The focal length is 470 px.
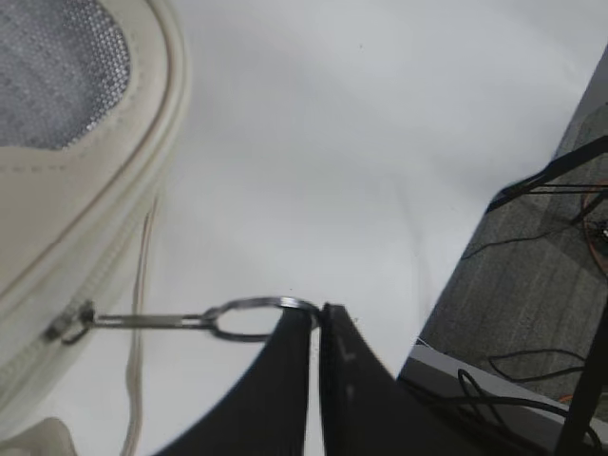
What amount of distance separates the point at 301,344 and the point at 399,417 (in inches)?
1.13

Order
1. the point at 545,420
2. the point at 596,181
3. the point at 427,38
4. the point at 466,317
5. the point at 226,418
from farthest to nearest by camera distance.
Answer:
the point at 596,181
the point at 466,317
the point at 545,420
the point at 427,38
the point at 226,418

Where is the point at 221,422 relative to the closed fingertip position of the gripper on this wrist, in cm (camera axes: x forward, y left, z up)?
(-5.0, 1.5, 0.4)

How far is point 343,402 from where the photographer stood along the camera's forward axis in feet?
0.249

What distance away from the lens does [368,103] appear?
30.9 cm

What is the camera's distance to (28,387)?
202mm

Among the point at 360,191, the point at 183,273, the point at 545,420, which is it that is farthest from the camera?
the point at 545,420

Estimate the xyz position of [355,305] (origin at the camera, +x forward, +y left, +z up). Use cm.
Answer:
(25.9, -2.9, -5.2)

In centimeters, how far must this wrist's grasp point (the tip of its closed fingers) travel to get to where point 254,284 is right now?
12.9

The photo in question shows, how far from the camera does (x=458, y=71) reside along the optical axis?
1.125ft

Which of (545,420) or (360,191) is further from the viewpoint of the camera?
(545,420)

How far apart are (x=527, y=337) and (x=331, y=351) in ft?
3.392

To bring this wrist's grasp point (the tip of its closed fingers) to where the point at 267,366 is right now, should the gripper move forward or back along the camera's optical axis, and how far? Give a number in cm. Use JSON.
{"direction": "back", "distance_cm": 3.3}

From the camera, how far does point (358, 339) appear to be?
0.097m

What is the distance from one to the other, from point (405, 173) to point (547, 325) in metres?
0.885

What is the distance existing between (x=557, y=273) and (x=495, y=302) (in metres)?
0.185

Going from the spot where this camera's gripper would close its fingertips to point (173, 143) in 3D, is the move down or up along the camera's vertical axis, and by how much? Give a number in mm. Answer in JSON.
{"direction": "up", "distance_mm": 73}

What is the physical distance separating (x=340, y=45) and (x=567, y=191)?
40.08 inches

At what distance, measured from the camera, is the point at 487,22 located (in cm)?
36.9

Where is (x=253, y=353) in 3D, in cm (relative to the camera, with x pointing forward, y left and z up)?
(23.5, 2.6, -7.1)

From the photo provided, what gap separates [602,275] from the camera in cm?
109.4

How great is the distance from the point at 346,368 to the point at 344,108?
0.236 meters

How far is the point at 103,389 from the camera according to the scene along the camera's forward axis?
0.211 m

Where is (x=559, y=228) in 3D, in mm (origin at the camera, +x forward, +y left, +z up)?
(1102, -596, -37)

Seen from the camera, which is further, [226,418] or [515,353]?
[515,353]

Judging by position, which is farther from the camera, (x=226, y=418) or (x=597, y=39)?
(x=597, y=39)

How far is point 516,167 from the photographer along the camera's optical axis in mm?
330
